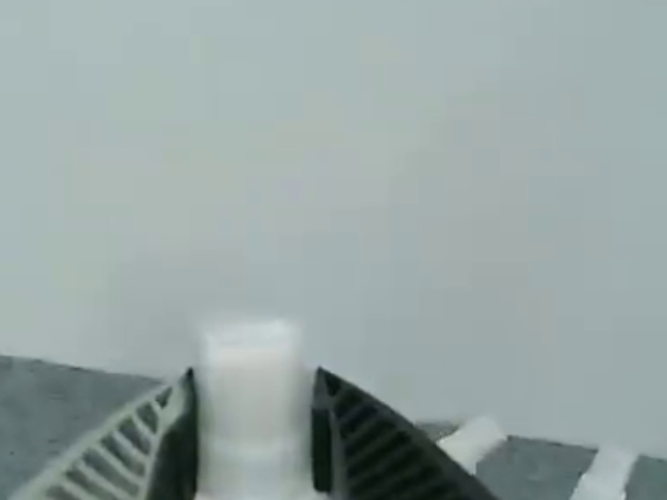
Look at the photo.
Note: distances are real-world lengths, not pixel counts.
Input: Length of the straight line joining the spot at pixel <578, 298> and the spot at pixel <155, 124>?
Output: My estimate is 0.312m.
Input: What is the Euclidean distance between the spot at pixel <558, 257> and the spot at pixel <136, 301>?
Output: The distance is about 0.285m.
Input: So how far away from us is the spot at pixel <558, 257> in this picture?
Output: Estimated at 0.544m.
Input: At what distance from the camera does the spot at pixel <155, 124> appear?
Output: The depth is 0.460m.
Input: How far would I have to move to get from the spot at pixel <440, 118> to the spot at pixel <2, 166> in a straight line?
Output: The distance is about 0.261m.
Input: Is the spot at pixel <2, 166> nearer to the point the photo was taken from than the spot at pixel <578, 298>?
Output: yes
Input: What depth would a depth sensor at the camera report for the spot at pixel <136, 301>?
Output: The depth is 0.519m.
